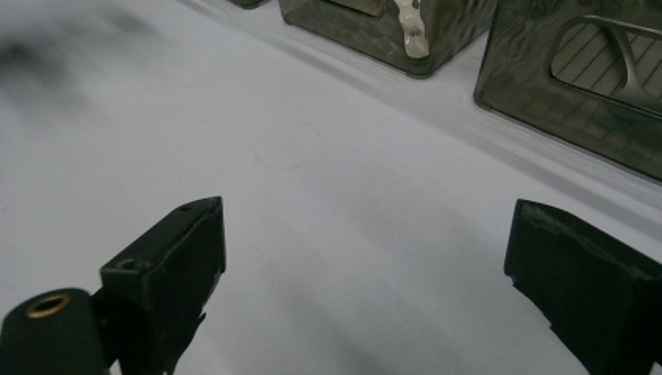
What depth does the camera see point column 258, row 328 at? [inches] It's roughly 5.3 in from the lens.
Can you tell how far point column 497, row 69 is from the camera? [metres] It's about 0.179 m away.
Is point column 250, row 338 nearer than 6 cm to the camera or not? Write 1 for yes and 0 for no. 0
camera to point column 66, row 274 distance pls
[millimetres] The camera is 161 mm from point column 66, row 274.
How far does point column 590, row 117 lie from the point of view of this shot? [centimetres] Looks like 15.9 cm.
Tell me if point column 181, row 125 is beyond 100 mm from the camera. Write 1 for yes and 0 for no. 1
